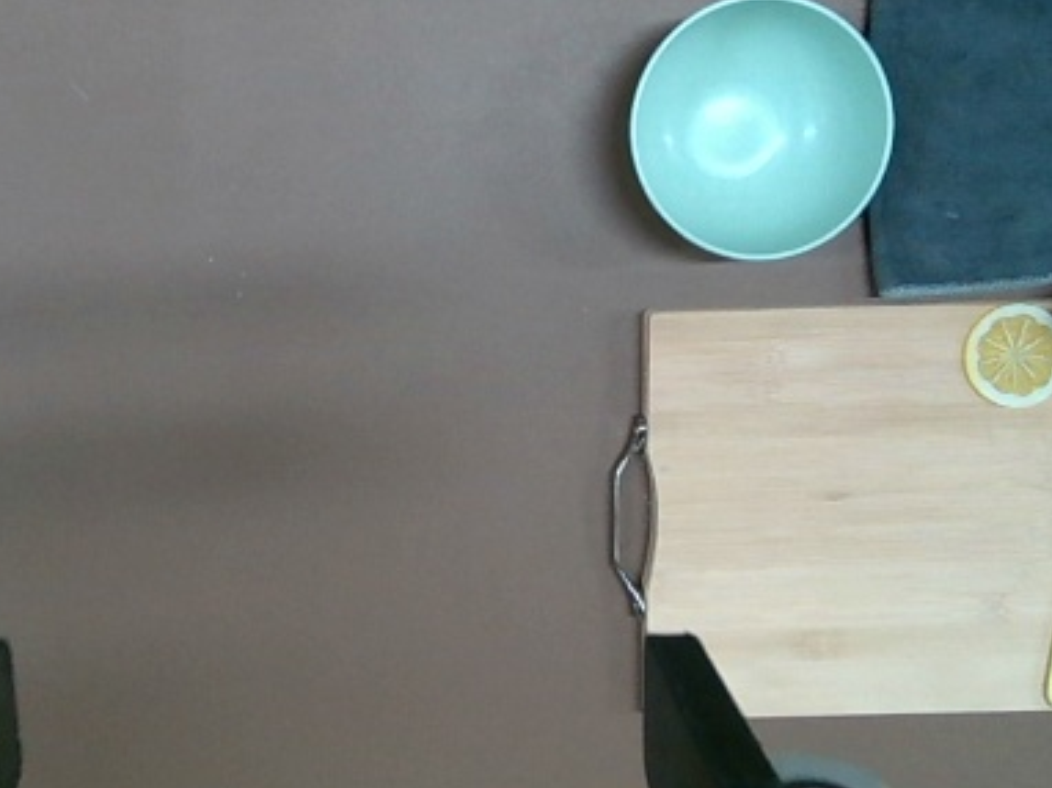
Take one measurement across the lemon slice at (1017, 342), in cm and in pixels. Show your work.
Actual size ≈ 5.7 cm
Endpoints: (1017, 304), (1017, 406)
Apparent size = 406 − 304 = 102 px
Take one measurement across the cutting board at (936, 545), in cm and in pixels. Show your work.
Actual size ≈ 23.7 cm
Endpoints: (936, 304), (936, 712)
Apparent size = 712 − 304 = 408 px
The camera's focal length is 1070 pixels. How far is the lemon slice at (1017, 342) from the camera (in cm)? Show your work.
Depth = focal length × actual size ÷ apparent size = 1070 × 5.7 ÷ 102 = 59.8 cm
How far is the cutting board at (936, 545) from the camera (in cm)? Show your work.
Depth = focal length × actual size ÷ apparent size = 1070 × 23.7 ÷ 408 = 62.2 cm
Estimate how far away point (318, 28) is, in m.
0.58
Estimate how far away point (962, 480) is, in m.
0.60
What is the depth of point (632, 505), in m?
0.60
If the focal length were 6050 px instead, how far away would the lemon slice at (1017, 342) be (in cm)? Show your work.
Depth = focal length × actual size ÷ apparent size = 6050 × 5.7 ÷ 102 = 338.1 cm
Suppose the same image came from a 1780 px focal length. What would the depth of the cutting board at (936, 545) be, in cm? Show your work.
Depth = focal length × actual size ÷ apparent size = 1780 × 23.7 ÷ 408 = 103.4 cm
